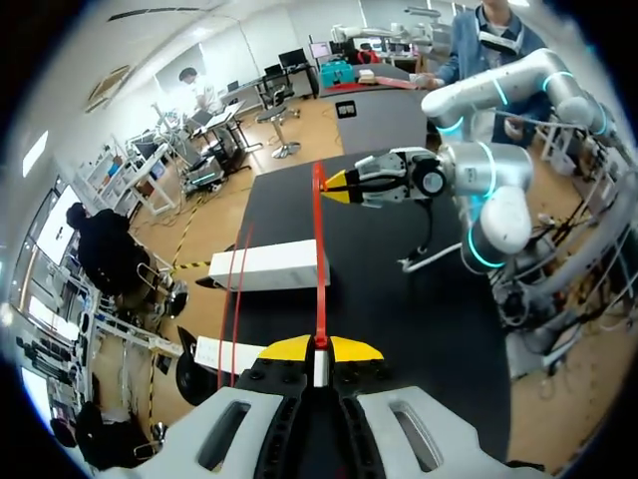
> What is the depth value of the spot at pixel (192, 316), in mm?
around 1438 millimeters
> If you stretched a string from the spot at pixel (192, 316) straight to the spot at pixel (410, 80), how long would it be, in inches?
around 108.0 inches
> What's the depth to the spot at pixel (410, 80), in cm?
around 129.9 centimeters
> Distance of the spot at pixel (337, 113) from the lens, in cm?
around 145.8 centimeters
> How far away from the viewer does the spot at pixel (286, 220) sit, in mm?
around 648 millimeters
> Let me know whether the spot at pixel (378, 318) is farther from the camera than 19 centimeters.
yes
